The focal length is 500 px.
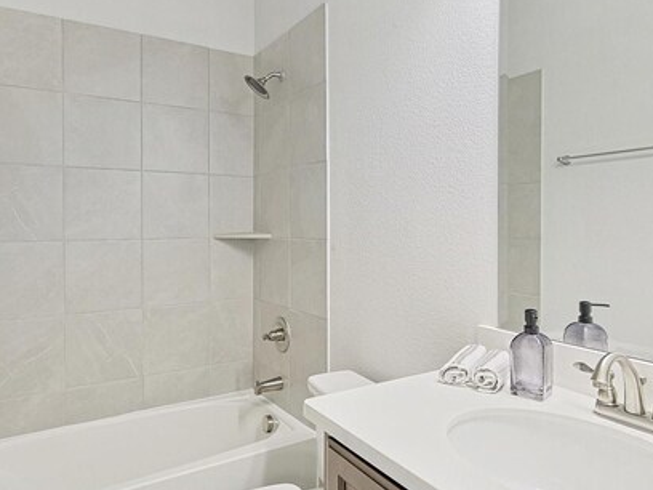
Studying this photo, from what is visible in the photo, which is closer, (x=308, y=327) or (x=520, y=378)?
(x=520, y=378)

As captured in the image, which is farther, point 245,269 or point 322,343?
point 245,269

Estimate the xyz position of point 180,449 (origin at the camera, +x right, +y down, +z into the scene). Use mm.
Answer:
(-651, 905, 2263)

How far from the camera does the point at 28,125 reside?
2.00 metres

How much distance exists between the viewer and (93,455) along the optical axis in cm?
209

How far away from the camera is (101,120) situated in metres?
2.13

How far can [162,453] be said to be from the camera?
2.22 meters

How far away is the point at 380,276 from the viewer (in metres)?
1.64

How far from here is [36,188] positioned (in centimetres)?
202

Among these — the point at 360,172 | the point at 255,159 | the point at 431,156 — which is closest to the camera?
the point at 431,156

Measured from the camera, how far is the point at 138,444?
2179mm

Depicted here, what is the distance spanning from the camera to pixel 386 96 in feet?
5.16

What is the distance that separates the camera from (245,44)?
2483mm

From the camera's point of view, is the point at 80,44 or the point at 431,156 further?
the point at 80,44

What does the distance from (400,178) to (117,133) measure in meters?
1.33

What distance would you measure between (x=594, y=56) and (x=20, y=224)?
205cm

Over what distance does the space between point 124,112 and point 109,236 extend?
21.3 inches

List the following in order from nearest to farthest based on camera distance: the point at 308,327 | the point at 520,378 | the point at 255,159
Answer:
the point at 520,378 < the point at 308,327 < the point at 255,159

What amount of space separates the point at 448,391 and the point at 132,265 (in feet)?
5.30

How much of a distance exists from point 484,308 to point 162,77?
1.78 meters

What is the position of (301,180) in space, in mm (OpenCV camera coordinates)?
(-102, -271, 2068)

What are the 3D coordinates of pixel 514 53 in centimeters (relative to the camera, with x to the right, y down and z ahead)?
(45, -46, 118)

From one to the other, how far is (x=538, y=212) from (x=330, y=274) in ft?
2.98
